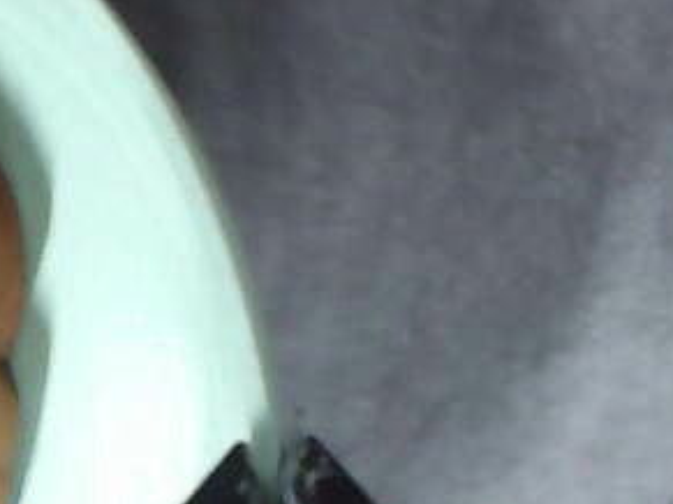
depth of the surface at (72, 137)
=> 0.160 m
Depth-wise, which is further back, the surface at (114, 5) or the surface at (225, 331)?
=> The surface at (114, 5)
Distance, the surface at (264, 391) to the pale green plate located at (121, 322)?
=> 0.041 m
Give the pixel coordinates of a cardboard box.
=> This image doesn't seem to have a cardboard box in it.
